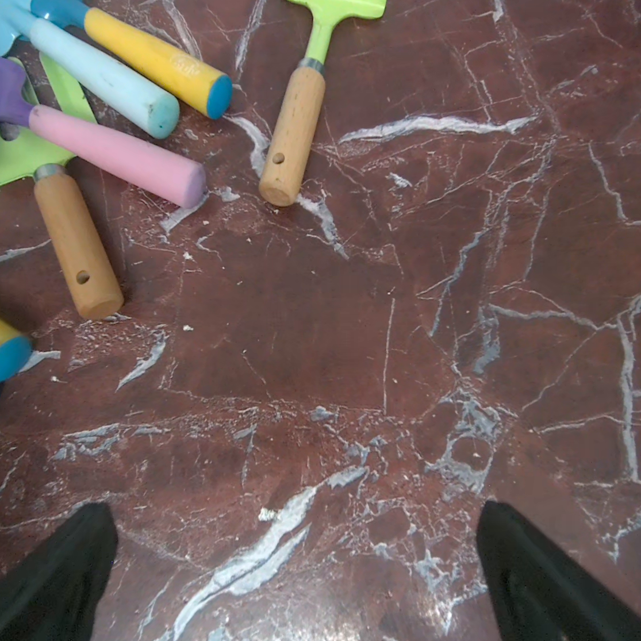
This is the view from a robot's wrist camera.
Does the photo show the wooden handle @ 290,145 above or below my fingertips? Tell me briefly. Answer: The wooden handle @ 290,145 appears above the fingertips in the photo.
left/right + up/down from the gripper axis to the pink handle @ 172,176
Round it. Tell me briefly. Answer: Go 0.07 m left and 0.05 m up.
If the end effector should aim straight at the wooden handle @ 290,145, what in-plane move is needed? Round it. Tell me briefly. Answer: Approximately 0.00 m left and 0.06 m up.
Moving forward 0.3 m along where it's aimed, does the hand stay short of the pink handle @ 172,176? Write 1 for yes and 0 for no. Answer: 0
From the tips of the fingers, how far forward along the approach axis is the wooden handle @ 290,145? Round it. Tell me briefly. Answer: Around 0.17 m to go.
